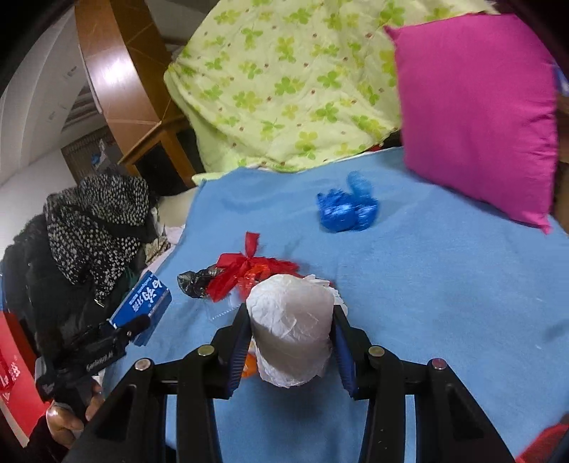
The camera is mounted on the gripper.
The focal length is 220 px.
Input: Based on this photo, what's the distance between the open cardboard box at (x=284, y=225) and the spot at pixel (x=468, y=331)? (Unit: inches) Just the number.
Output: no open cardboard box in this image
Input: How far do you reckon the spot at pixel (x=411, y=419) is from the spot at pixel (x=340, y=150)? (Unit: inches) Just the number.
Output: 32.7
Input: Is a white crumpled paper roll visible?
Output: yes
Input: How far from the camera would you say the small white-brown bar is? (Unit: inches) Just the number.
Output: not found
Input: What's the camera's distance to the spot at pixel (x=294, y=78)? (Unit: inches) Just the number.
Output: 29.1
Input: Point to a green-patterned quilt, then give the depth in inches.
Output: (x=285, y=82), 29.7 in
